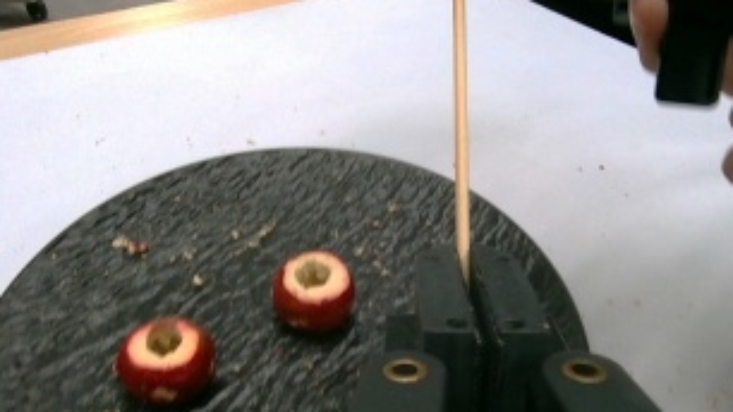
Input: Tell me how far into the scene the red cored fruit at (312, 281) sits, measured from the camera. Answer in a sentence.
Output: It's about 199mm away.
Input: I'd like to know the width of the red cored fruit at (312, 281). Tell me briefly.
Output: The red cored fruit at (312, 281): about 29mm.
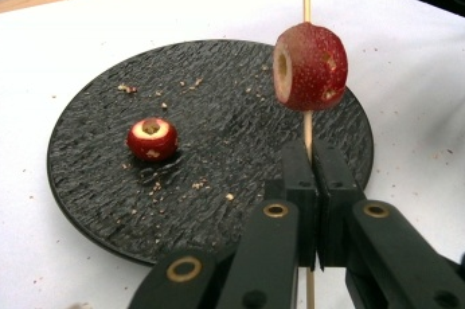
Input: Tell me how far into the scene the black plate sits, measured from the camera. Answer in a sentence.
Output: It's about 160mm away.
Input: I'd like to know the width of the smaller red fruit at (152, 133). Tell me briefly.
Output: The smaller red fruit at (152, 133): about 29mm.
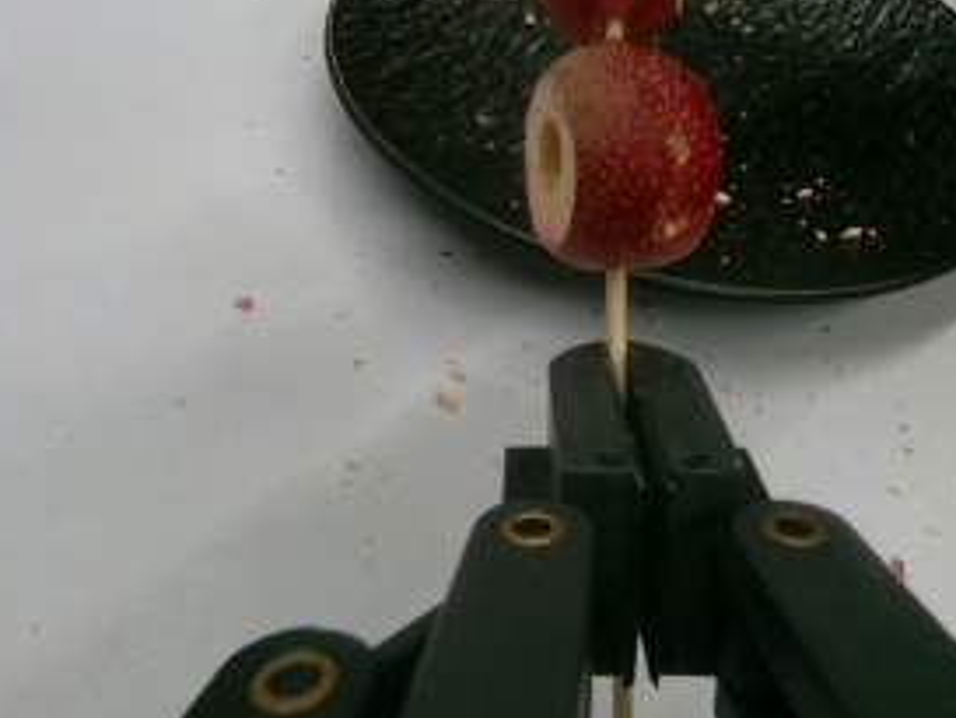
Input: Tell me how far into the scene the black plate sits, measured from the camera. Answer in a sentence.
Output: It's about 229mm away.
